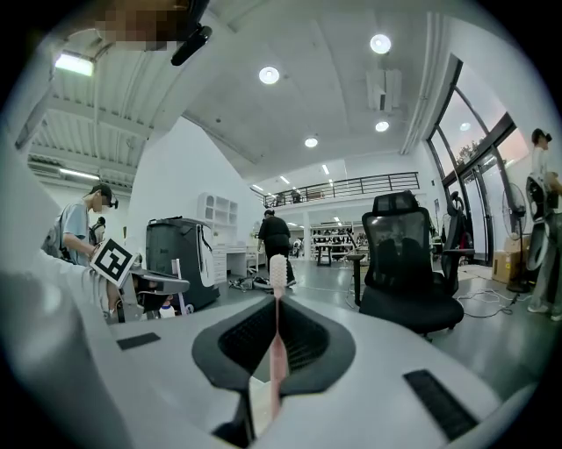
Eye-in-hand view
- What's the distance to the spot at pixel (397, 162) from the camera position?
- Around 4.21 metres
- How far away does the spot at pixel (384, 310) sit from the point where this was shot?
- Around 0.45 metres
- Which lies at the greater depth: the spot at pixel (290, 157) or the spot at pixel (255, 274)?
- The spot at pixel (290, 157)
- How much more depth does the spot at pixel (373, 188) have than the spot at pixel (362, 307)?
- Around 4.16 metres
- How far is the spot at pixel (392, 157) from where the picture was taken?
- Around 4.32 metres
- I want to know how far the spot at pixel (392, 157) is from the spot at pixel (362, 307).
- Around 6.88 metres
